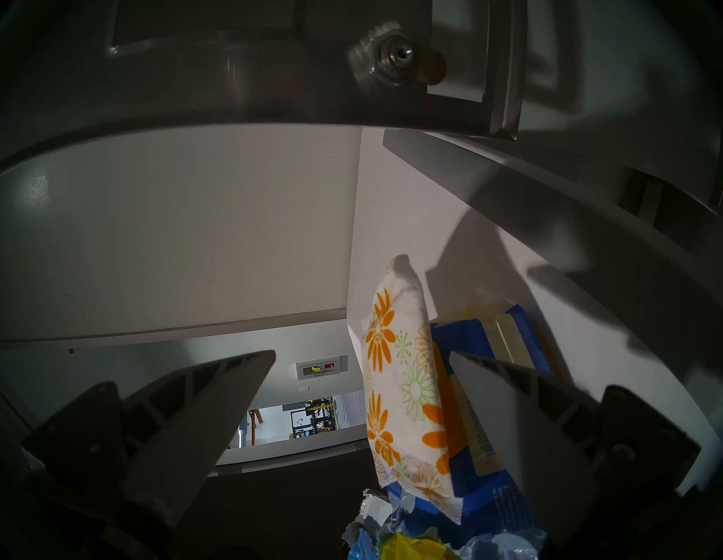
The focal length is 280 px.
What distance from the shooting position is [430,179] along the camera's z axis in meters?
0.257

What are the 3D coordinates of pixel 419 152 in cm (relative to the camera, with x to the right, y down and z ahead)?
(5.7, -12.3, 25.7)

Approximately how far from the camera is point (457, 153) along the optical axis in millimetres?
206

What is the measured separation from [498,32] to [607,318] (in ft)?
0.518

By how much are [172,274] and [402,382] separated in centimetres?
55.4

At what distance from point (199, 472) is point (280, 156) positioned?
466mm

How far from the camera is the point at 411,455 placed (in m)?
0.124

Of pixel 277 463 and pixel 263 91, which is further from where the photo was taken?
pixel 277 463

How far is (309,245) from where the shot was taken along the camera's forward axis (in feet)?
1.833

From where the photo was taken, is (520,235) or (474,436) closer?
(474,436)

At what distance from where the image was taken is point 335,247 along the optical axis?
57.5cm

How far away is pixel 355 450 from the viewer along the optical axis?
1.265 metres

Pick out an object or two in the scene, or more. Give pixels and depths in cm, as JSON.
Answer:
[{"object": "torn blue-and-yellow bag", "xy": [497, 344], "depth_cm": 13.4}]

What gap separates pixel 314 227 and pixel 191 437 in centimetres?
49.6

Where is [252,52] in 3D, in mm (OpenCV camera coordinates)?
(-46, -98, 101)

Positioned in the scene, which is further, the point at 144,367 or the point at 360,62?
the point at 144,367

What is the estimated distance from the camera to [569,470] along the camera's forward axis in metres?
0.051

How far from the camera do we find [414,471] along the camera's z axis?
123 millimetres
